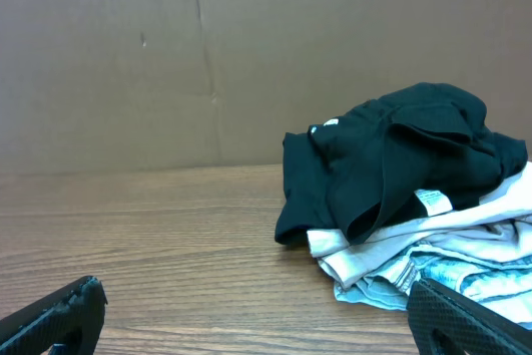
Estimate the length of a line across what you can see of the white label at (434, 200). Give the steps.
Real size: about 2.7 cm
Endpoints: (427, 189), (442, 213)
Size in the image = sqrt((442 - 427)^2 + (213 - 189)^2) = 28 px
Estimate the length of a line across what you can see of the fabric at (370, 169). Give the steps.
Real size: about 23.1 cm
Endpoints: (285, 197), (489, 131)
Size in the image = sqrt((489 - 285)^2 + (197 - 131)^2) = 214 px
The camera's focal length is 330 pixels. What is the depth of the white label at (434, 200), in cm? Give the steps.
Depth = focal length * real size / size in the image = 330 * 2.7 / 28 = 31.8 cm
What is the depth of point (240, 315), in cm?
31.5
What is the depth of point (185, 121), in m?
0.609
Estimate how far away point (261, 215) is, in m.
0.474
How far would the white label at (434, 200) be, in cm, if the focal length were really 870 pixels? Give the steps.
Depth = focal length * real size / size in the image = 870 * 2.7 / 28 = 83.9 cm
